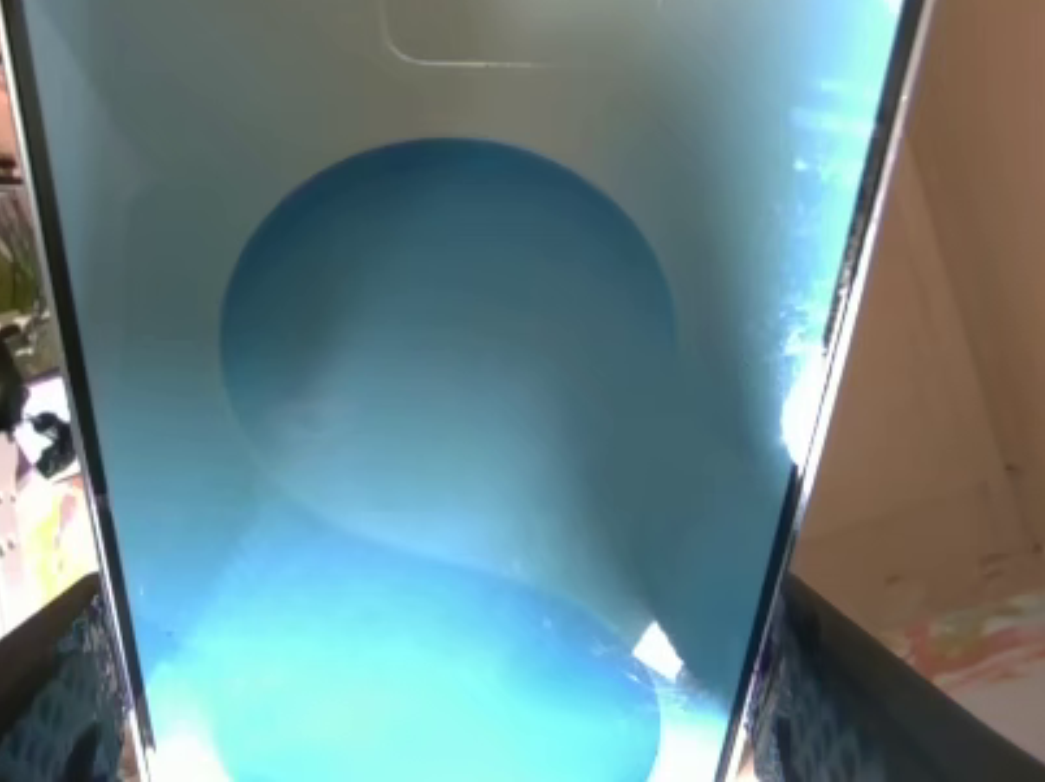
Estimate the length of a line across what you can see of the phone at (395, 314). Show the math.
Real span ≈ 6.8 cm
Endpoints: (58, 314), (851, 314)
Apparent span = 851 − 58 = 793 px
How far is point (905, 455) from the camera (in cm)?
94.8
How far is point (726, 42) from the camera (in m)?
0.063
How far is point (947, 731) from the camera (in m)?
0.061
